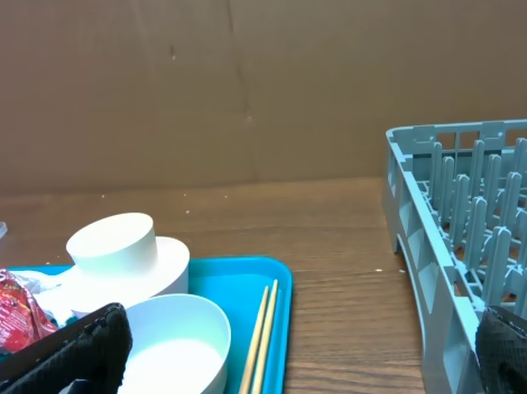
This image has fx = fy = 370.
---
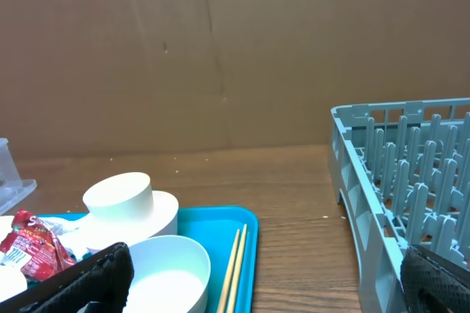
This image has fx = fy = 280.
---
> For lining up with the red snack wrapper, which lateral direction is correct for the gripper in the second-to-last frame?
Left.
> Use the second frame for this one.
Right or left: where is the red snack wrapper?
Left.
